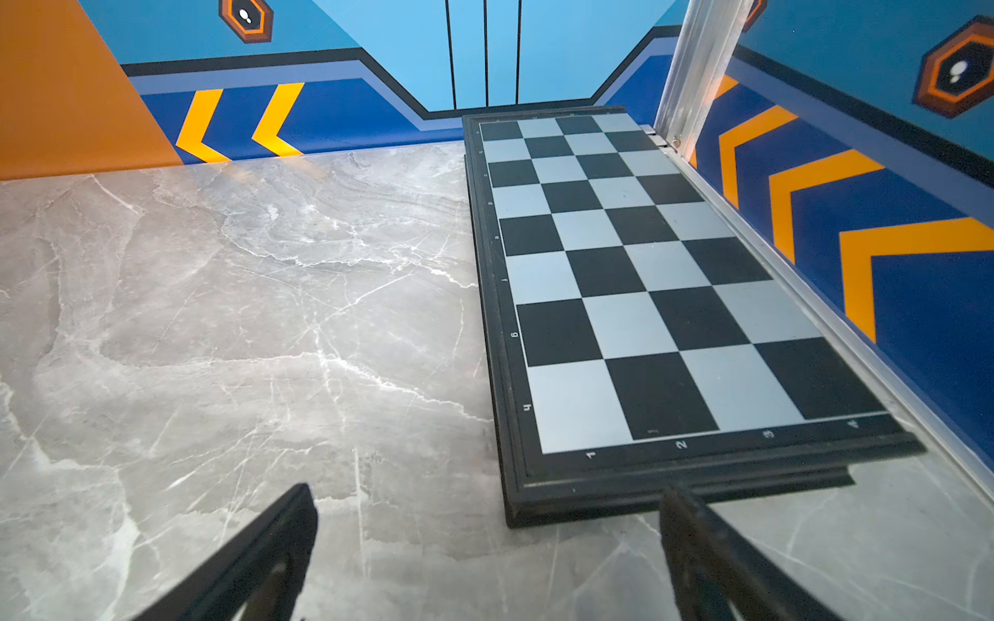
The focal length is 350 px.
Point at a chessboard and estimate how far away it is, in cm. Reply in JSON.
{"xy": [668, 371], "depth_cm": 15.5}
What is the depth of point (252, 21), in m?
0.33
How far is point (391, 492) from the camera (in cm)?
16.1
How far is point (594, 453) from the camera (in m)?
0.14
